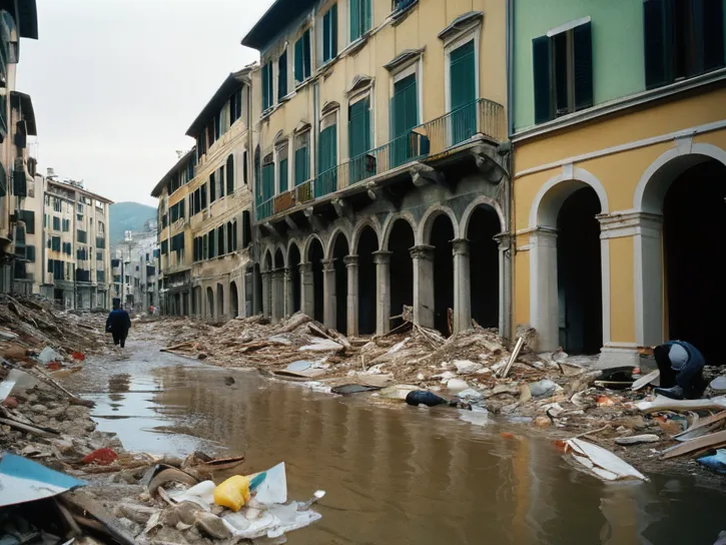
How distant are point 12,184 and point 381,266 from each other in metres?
21.7

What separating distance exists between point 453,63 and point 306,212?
28.9 ft

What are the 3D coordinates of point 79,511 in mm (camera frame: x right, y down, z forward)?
(-1782, 1502, 4012)

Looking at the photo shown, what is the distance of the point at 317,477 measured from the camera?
615 centimetres

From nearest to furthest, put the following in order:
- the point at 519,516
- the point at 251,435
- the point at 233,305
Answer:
the point at 519,516
the point at 251,435
the point at 233,305

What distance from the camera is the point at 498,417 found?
993 centimetres

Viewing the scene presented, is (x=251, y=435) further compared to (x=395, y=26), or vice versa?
(x=395, y=26)

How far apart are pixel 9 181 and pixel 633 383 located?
94.1ft

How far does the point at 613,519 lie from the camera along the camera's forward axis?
4961mm

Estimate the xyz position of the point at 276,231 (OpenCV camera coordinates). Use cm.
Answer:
(-367, -173, 2730)

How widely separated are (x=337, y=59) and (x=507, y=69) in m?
9.22

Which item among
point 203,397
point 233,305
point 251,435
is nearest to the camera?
point 251,435

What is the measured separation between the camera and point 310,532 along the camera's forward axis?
4.64m

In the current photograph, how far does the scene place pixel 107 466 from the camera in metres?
5.92

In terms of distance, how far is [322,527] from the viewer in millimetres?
4757

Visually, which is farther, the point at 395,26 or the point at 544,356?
the point at 395,26

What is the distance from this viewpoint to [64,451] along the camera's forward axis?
6.25 metres

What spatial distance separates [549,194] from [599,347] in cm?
447

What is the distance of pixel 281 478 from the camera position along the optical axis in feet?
17.6

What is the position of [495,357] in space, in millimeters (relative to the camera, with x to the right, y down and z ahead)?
(2859, 1831, 13968)

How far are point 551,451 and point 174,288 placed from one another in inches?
1786

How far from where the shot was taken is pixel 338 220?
22770 mm

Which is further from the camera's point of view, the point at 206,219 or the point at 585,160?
the point at 206,219
